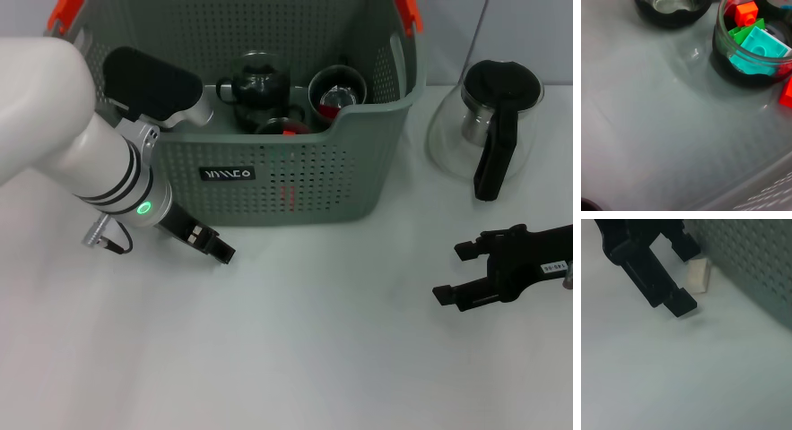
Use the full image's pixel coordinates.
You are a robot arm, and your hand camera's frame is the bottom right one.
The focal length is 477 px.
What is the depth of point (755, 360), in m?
0.330
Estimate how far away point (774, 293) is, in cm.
31.6
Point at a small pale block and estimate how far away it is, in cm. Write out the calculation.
Location: (699, 275)
Edges: (687, 275), (710, 275)
Span in pixels = 710 - 687 = 23 px
Actual span ≈ 1.9 cm
Distance from the camera = focal length × actual span / span in pixels = 477 × 1.9 / 23 = 39.4 cm
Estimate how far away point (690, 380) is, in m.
0.332
